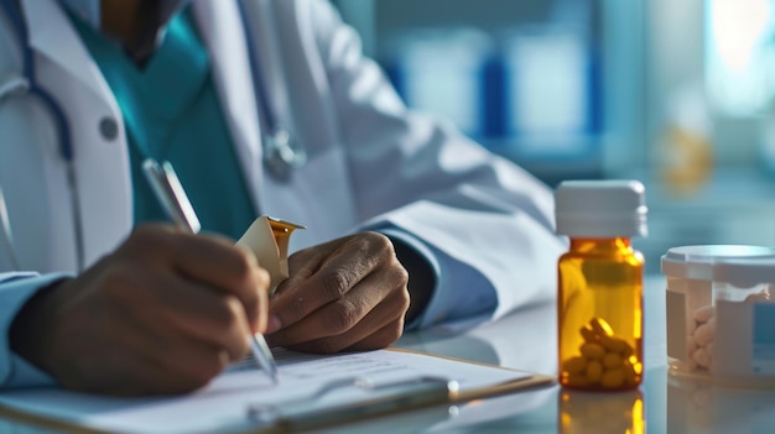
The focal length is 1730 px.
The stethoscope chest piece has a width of 0.037 m.
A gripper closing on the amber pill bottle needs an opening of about 0.039 m.
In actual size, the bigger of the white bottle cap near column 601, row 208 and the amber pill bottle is the amber pill bottle.
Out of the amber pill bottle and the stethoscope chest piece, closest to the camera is the amber pill bottle.
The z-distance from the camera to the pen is 0.806 m.
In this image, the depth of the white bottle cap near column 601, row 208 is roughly 0.790 m.
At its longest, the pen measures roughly 0.119 m.
